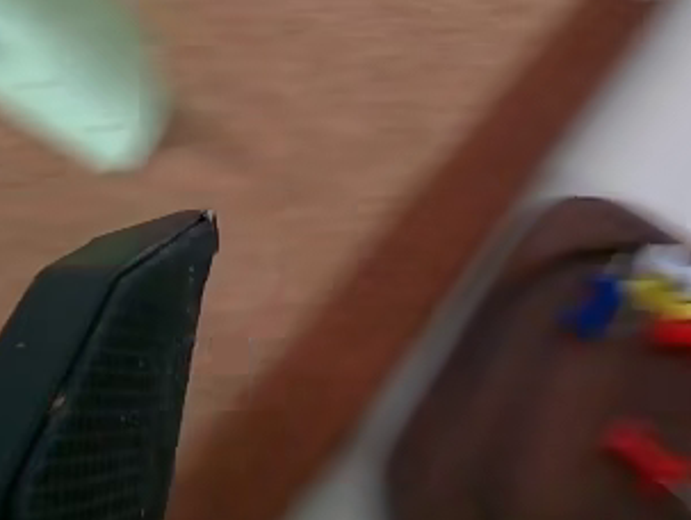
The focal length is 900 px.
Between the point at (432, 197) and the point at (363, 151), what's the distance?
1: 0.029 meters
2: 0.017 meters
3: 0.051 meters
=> 2
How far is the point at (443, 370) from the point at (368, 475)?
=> 0.024 meters.
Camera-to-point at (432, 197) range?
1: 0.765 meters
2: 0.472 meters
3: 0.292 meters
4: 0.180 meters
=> 4
